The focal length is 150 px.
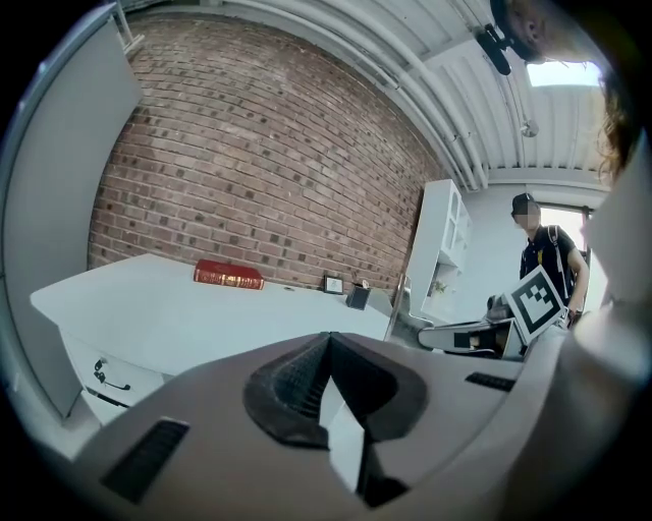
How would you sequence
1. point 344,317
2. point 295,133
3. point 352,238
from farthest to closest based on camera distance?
point 352,238
point 295,133
point 344,317

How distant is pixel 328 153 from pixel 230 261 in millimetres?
811

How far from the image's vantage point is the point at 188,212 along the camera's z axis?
54.6 centimetres

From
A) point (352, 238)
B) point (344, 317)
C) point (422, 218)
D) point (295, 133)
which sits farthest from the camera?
point (422, 218)

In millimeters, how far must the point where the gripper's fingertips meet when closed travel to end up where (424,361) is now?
64

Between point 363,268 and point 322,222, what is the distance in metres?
0.451

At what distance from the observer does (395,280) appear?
129.4cm

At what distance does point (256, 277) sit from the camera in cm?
60.7

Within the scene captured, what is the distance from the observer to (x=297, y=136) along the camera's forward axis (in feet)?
2.319

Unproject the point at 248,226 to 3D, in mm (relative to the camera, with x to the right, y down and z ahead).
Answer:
(-375, -161, 690)

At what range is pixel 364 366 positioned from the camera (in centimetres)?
7.1

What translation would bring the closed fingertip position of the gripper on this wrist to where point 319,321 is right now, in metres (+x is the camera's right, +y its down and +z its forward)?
(-0.030, 0.161, 0.402)

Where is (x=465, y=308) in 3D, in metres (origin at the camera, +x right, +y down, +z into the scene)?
(1.695, 0.603, 1.442)

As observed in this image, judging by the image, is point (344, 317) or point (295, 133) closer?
point (344, 317)

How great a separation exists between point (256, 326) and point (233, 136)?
84.4cm

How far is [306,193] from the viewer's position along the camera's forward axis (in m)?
0.795

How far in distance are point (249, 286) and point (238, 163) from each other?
582 millimetres

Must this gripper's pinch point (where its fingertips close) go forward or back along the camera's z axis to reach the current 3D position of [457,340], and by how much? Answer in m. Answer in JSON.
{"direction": "forward", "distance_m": 0.030}

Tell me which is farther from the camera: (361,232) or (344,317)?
(361,232)

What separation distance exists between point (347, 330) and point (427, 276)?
36.45 inches

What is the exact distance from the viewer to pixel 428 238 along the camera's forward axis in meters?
1.128

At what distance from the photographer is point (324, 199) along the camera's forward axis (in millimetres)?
851

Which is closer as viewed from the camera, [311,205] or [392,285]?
[311,205]

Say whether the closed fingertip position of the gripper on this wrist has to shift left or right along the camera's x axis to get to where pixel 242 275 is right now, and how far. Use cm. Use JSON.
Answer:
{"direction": "left", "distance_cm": 34.0}

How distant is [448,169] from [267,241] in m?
2.410

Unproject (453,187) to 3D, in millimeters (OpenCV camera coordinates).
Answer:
(1123, -631, 1043)

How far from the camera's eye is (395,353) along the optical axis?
0.240ft
